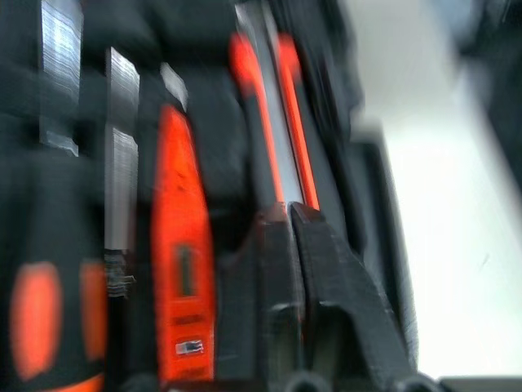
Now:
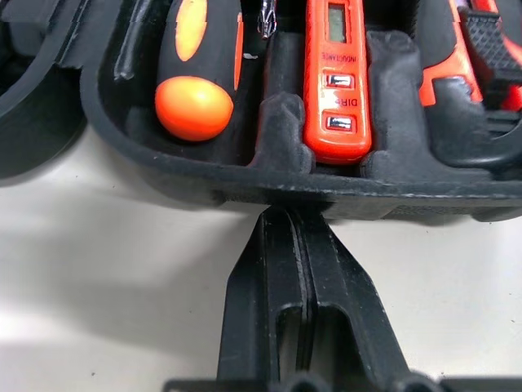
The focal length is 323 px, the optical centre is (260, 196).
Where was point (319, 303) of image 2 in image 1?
on the gripper
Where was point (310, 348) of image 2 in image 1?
on the gripper
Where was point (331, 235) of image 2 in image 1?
on the gripper
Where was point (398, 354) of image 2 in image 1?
on the gripper
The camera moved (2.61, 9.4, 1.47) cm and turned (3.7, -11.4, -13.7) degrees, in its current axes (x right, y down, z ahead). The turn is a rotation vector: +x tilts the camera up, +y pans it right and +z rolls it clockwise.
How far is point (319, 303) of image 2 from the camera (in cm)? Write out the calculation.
In image 1: it moves with the camera, so can't triangulate
Depth ≈ 5.7 cm
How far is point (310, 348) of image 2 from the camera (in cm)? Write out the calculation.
In image 1: it moves with the camera, so can't triangulate
Depth ≈ 6.2 cm
